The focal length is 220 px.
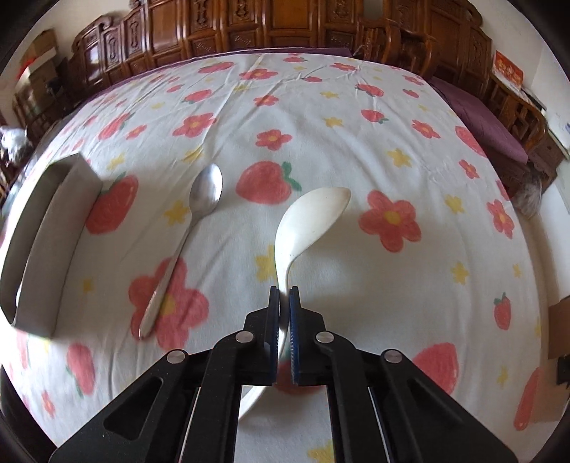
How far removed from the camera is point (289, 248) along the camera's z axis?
0.385 ft

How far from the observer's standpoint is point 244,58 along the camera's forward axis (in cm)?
37.2

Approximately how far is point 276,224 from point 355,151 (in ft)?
0.375

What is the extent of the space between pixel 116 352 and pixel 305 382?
0.479ft

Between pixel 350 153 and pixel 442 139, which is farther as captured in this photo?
pixel 442 139

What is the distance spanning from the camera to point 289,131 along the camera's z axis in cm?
21.3

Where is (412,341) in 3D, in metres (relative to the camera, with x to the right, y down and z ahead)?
(0.085, 0.067, 0.116)

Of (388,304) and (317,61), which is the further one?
(317,61)

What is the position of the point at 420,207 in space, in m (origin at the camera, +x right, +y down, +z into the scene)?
(0.120, -0.029, 0.165)

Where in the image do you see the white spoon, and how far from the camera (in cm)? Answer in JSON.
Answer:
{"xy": [310, 221], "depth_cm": 11.6}

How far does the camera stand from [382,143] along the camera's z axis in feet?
0.672

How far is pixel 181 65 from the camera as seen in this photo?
0.402 m

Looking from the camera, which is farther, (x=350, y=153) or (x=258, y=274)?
(x=350, y=153)

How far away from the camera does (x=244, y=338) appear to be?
0.248 ft

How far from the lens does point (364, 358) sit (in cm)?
7.1

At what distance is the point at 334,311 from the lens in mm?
129

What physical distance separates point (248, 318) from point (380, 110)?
0.979 feet

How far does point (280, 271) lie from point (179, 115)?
27.5 cm
